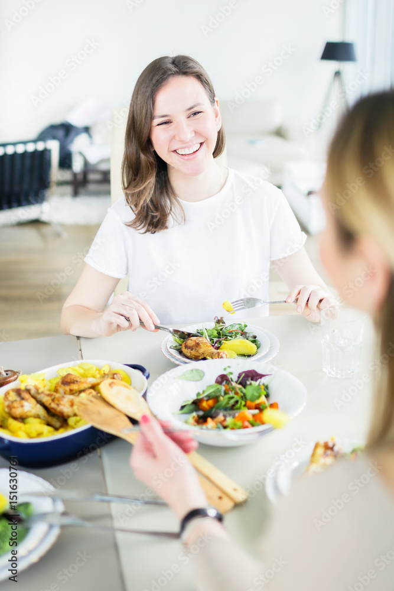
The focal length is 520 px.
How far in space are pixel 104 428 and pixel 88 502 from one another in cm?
11

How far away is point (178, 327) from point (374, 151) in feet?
2.76

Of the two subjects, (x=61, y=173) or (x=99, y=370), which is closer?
(x=99, y=370)

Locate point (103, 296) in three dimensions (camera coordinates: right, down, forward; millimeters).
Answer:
(-273, 3, 1520)

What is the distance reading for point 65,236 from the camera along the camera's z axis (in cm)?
475

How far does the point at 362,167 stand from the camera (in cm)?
57

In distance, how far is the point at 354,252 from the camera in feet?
2.00

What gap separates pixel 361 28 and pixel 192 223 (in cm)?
567

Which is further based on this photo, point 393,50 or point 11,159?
point 393,50

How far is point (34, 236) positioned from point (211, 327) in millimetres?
3876

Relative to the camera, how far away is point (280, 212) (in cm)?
164

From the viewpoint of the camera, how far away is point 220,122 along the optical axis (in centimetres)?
163

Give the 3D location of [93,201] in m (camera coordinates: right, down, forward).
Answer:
(-1.13, -1.02, 5.67)

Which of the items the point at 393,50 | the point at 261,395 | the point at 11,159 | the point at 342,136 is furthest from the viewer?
the point at 393,50

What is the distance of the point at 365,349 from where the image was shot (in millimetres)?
1215

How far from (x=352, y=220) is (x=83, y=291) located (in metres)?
1.03

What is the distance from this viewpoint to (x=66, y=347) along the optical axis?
125 cm

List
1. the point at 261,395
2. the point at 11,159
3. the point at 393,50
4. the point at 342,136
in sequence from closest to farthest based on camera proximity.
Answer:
the point at 342,136, the point at 261,395, the point at 11,159, the point at 393,50

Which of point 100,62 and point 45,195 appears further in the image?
point 100,62

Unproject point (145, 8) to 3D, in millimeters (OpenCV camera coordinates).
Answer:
(-607, -3388, 6180)

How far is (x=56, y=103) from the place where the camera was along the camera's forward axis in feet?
21.4

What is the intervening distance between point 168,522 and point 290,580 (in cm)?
21

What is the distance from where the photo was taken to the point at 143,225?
156 centimetres
